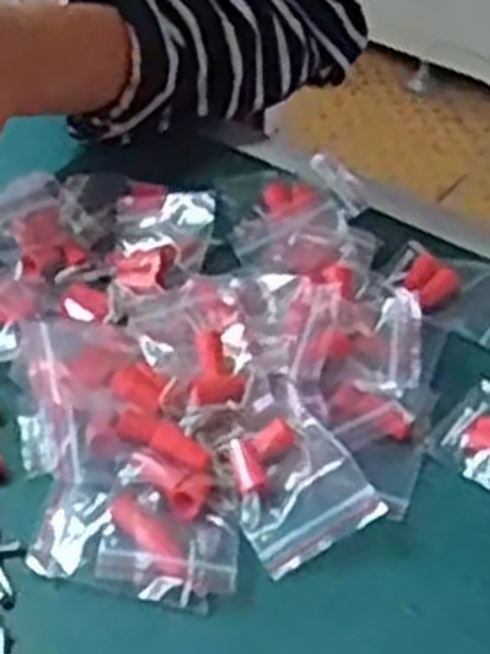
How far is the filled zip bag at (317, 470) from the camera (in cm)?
44.3
